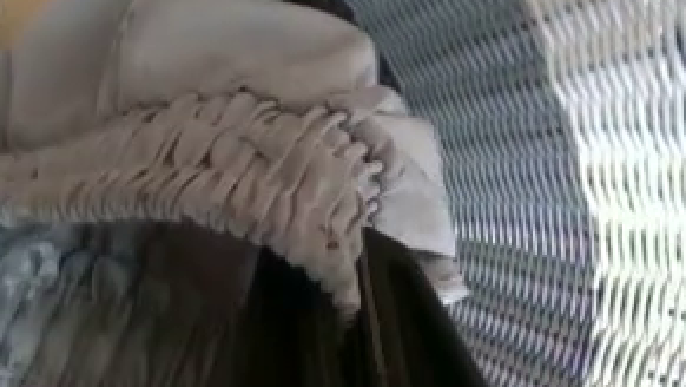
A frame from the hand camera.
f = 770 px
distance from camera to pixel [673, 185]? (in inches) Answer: Pixel [673, 185] sits about 16.6 inches away.
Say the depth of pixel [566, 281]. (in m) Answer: 0.516 meters, roughly.
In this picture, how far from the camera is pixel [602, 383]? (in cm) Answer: The depth is 48.1 centimeters.
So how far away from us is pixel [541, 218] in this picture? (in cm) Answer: That's 52.7 centimeters.
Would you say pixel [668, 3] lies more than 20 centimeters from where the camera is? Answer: Yep.
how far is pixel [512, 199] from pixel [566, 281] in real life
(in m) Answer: They're about 0.069 meters apart.
